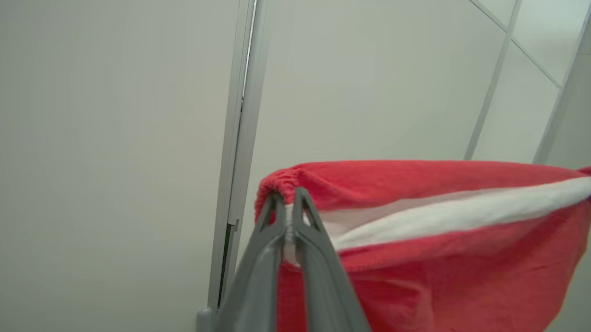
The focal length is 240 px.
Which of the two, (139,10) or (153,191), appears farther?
(153,191)

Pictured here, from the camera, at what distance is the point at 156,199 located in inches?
19.04

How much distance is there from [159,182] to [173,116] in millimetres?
136

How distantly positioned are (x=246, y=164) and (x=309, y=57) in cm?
28.9

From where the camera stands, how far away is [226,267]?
61.9 cm

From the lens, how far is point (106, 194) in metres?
0.43

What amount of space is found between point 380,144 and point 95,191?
665 mm

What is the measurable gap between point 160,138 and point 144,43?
0.17 metres

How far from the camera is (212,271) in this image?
1.966ft

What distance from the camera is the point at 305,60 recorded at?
565mm

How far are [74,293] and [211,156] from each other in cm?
37.6

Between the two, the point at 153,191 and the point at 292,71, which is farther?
the point at 292,71

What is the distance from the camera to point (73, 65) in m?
0.37

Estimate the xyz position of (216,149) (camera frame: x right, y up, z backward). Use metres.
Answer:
(-0.174, 0.036, -0.534)

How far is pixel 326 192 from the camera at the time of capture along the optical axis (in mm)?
142

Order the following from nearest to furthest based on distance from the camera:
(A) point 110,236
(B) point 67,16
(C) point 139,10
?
(B) point 67,16, (C) point 139,10, (A) point 110,236

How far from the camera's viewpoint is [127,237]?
46.7 centimetres

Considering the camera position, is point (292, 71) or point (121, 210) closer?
point (121, 210)

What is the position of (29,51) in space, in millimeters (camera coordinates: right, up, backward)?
(-388, 168, -333)

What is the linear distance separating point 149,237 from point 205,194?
144 mm

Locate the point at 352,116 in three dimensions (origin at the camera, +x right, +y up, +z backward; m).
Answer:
(0.149, 0.129, -0.638)

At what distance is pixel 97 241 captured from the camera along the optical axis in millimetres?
438

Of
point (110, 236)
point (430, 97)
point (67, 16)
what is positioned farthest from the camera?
point (430, 97)
